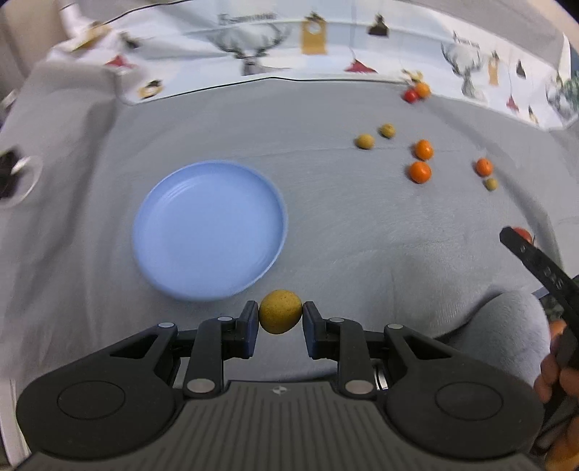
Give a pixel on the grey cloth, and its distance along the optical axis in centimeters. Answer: (x=362, y=224), 35.7 cm
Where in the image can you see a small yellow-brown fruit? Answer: (x=280, y=311)
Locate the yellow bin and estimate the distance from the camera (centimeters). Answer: The camera can't see the yellow bin from here.
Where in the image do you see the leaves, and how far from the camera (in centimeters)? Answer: I don't see the leaves anywhere in the frame.
